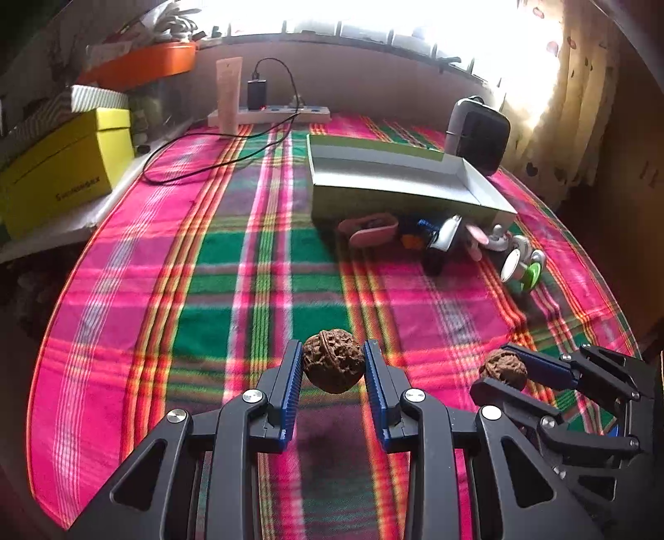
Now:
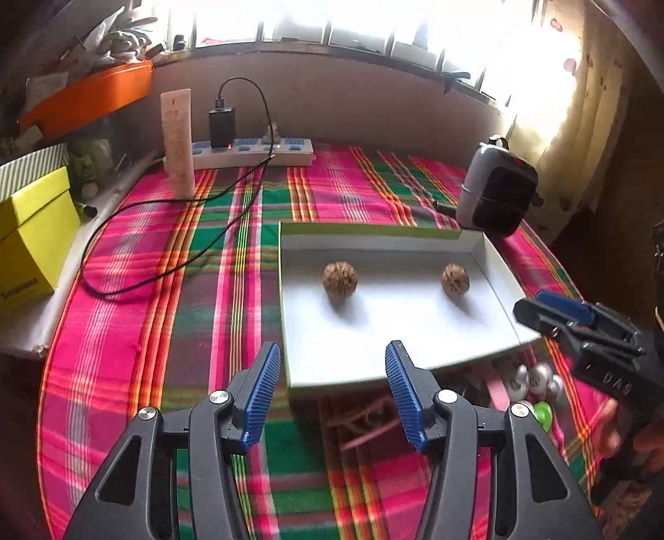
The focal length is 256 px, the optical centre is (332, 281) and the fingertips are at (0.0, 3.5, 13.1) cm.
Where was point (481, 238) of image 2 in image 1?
[462, 162]
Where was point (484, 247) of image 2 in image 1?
[465, 168]
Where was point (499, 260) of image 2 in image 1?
[476, 173]
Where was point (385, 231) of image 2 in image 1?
[385, 147]
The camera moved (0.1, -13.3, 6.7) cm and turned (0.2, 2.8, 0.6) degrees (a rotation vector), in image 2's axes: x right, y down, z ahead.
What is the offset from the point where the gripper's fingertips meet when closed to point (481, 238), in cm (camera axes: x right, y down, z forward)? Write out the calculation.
Match in image 1: (462, 162)
Lens distortion: too large to triangulate
Estimated depth ≈ 27.2 cm
Right of the camera ≈ 18.3 cm
Down from the camera ≈ -5.3 cm
From the fingertips = (right, down, depth) - fingertips = (18.3, -5.3, 27.2) - (0.0, 3.5, 13.1) = (18.3, -8.8, 14.1) cm
Would closing now pinch that exact spot? no
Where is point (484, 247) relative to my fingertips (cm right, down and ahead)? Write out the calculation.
Match in image 1: (465, 168)
Lens distortion: too large to triangulate
Estimated depth ≈ 26.8 cm
Right of the camera ≈ 18.5 cm
Down from the camera ≈ -4.2 cm
From the fingertips = (right, down, depth) - fingertips = (18.5, -4.2, 26.8) - (0.0, 3.5, 13.1) = (18.5, -7.7, 13.7) cm
Would closing now pinch that exact spot? no
